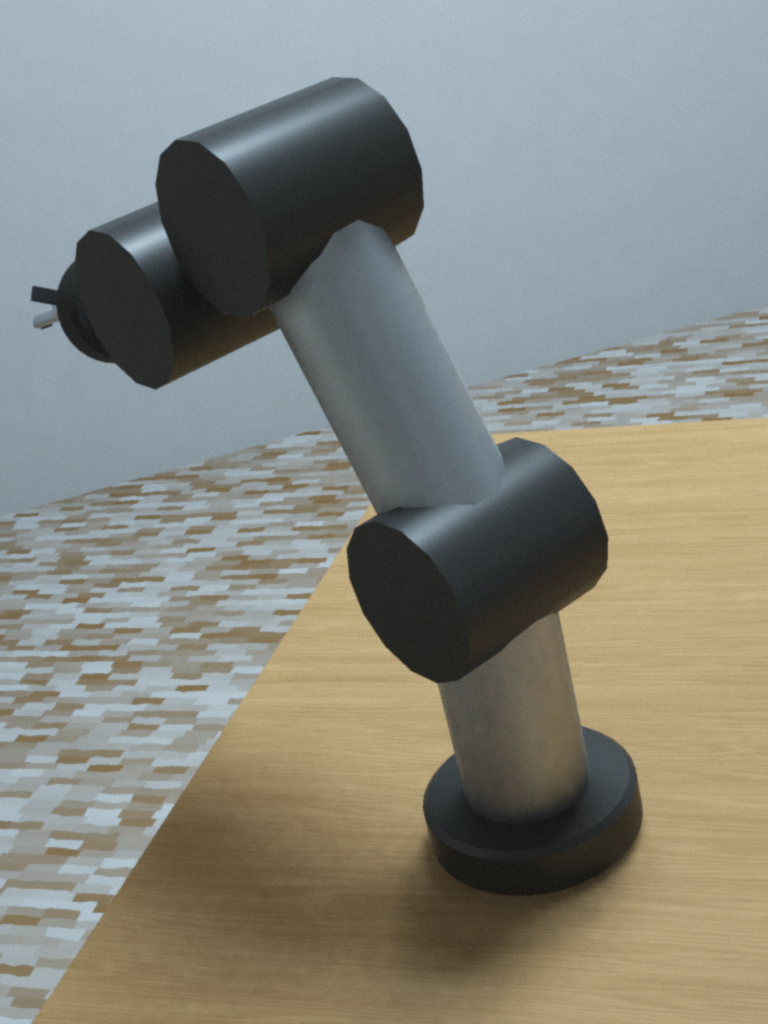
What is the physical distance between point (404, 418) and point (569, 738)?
0.226 meters

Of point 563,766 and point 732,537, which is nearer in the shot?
point 563,766

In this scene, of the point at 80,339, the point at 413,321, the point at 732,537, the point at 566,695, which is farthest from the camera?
the point at 732,537

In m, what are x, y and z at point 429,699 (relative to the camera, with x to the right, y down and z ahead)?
(0.033, 0.137, 1.157)

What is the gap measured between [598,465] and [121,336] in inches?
23.00

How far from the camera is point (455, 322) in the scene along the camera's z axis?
394.6cm

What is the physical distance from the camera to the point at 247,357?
388.9 centimetres

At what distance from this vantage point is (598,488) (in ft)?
4.567

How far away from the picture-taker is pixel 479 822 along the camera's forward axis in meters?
0.964

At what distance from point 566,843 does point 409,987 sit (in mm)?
124

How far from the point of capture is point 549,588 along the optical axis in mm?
886

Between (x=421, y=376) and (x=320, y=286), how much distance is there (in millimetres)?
74

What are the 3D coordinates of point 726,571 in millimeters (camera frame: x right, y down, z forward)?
(265, 46, 1223)

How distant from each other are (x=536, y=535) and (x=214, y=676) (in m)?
2.225

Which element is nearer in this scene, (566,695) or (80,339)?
(566,695)

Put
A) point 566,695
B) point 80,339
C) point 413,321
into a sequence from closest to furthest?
point 413,321 < point 566,695 < point 80,339

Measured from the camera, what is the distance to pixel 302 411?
397.3 cm

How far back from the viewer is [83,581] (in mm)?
3527

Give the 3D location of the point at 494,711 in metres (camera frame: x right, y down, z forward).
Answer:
(0.064, 0.116, 0.917)

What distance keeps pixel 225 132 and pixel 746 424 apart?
0.737 metres

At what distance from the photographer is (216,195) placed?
845 mm

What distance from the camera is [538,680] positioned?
914mm
